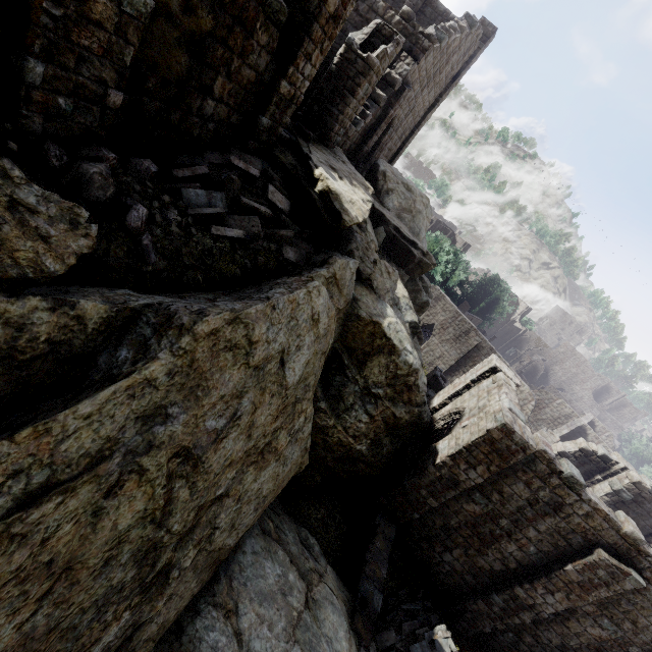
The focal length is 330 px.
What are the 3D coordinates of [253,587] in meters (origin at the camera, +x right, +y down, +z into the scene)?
(-1.71, 6.14, 7.66)

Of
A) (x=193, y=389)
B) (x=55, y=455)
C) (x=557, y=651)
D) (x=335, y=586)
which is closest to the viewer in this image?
(x=55, y=455)

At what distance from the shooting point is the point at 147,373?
4.01 m

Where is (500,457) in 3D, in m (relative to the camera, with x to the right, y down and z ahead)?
(5.64, 4.26, 10.52)

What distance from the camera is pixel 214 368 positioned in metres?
4.98

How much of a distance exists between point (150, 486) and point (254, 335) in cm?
254

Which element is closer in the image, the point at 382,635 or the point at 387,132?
the point at 382,635

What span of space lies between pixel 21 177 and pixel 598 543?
16015 mm

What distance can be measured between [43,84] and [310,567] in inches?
464

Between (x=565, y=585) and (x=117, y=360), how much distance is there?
14896 mm

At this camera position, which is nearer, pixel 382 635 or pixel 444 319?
pixel 382 635

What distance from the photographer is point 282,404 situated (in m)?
7.09

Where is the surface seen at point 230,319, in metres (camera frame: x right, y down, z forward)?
(-1.46, -0.10, 4.99)

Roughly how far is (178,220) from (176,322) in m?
2.78

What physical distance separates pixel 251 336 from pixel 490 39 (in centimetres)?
2772

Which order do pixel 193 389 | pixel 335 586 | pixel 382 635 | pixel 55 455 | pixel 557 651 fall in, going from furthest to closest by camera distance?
pixel 557 651 > pixel 382 635 > pixel 335 586 > pixel 193 389 > pixel 55 455

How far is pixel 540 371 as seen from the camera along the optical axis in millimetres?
71062

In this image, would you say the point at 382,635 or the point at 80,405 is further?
the point at 382,635

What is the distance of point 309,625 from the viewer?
8.00 m

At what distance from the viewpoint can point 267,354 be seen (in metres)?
5.84

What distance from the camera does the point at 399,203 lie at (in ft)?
62.8

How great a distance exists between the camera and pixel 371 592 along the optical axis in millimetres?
9930

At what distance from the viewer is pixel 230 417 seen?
549cm
